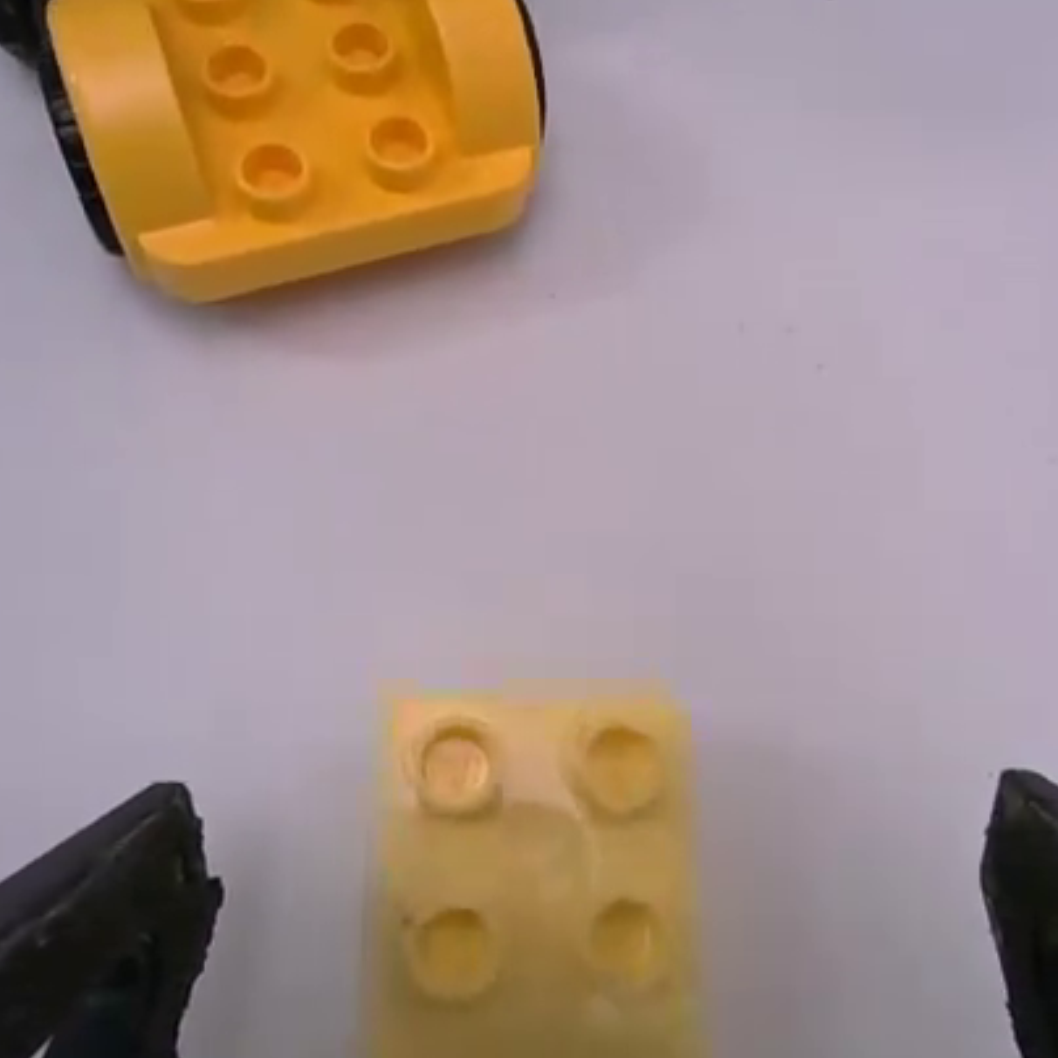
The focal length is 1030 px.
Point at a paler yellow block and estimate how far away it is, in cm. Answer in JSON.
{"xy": [530, 917], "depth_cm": 9.7}
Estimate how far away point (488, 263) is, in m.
0.153
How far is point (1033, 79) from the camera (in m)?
0.183
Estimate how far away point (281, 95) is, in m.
0.134
